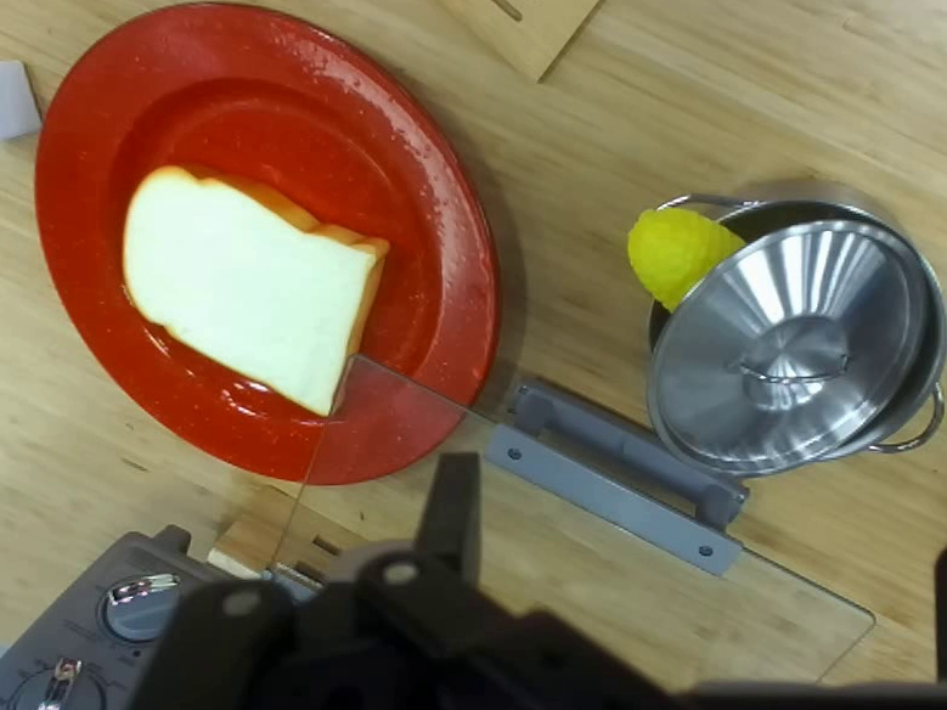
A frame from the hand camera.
- Where in the image do you see a pot, and how far from the camera (in millimeters)? Don't guess: give 'none' if it isn't shown.
- (935,314), 361 mm
- Judging by the image, how wide do you think the lid at (721,381) is? Don't guess: give 'none' if it isn't shown.
- The real-world width of the lid at (721,381) is close to 122 mm.
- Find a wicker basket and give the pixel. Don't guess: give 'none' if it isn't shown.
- none
